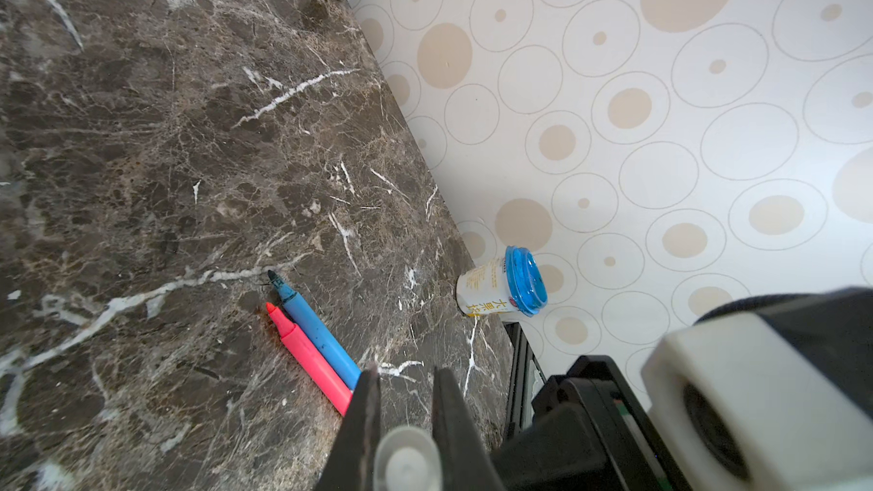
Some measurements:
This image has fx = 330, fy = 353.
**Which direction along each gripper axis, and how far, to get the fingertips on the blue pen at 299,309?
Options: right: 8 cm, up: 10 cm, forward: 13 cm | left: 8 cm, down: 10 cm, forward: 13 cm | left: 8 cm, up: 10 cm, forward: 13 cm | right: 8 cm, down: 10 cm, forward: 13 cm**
left: 8 cm, down: 10 cm, forward: 13 cm

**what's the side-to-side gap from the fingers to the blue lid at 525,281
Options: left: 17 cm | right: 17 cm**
right: 17 cm

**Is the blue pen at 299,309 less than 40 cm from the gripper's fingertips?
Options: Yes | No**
Yes

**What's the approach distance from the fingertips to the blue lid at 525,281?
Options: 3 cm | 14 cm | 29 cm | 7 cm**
29 cm

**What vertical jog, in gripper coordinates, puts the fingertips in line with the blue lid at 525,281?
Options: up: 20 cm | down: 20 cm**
down: 20 cm

